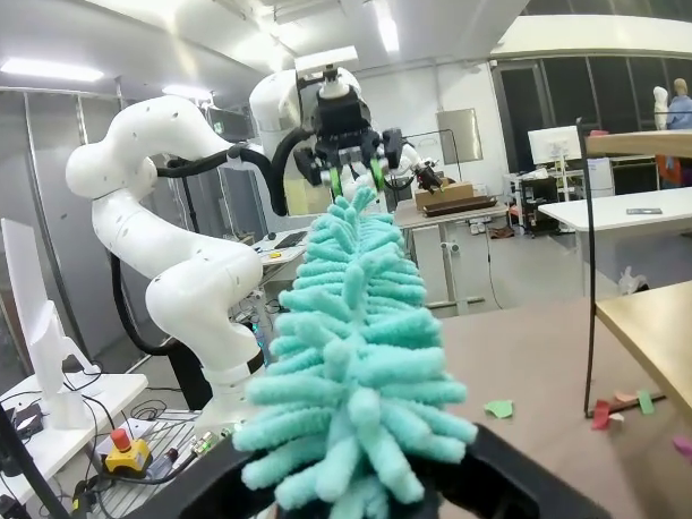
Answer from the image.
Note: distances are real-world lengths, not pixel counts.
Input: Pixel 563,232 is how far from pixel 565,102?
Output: roughly 2.24 metres
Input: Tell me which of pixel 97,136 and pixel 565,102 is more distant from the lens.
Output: pixel 565,102
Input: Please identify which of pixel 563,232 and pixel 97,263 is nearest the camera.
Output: pixel 97,263
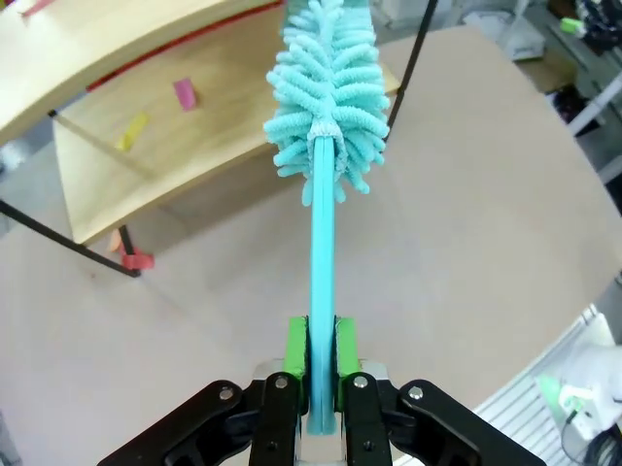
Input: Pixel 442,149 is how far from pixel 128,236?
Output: roughly 0.51 metres
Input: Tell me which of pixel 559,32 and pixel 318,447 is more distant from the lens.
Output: pixel 559,32
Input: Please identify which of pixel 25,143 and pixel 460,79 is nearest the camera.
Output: pixel 460,79
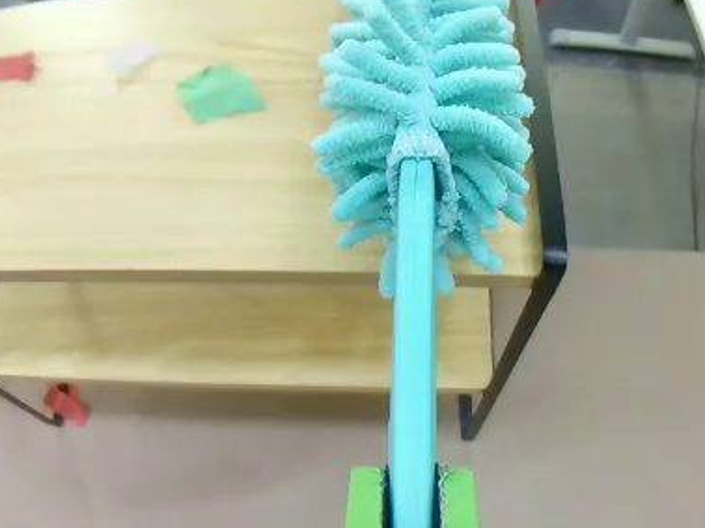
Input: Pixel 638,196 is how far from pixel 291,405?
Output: roughly 1.40 metres
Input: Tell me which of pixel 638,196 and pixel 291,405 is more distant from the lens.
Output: pixel 638,196
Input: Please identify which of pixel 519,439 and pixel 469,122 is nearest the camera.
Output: pixel 469,122
